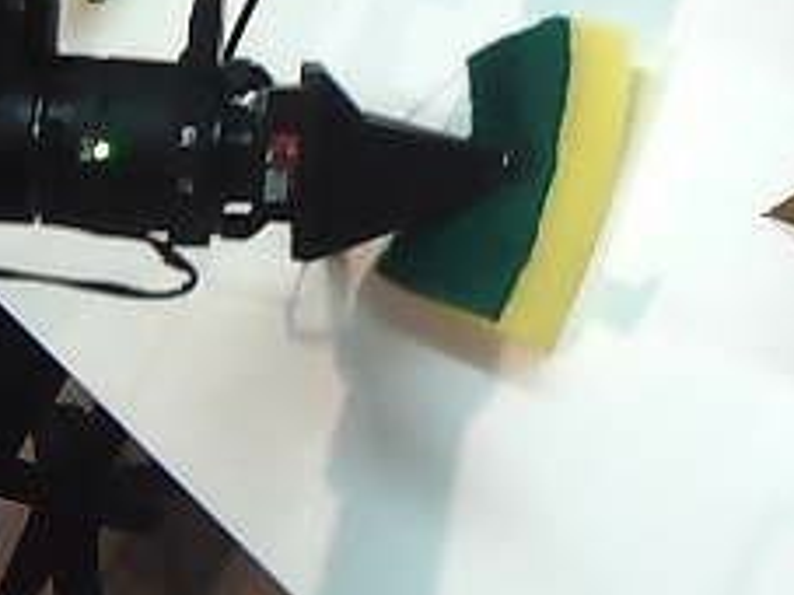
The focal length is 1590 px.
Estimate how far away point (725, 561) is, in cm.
41.4
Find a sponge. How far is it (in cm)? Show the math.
Position in the image: (508, 260)
Endpoints: (465, 308), (594, 21)
Apparent span = √((594 - 465)² + (308 - 21)²) = 315 px
Real span ≈ 10.8 cm
Depth = focal length × real span / apparent span = 1590 × 10.8 / 315 = 54.5 cm
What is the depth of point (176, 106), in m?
0.49
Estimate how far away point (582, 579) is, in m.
0.45
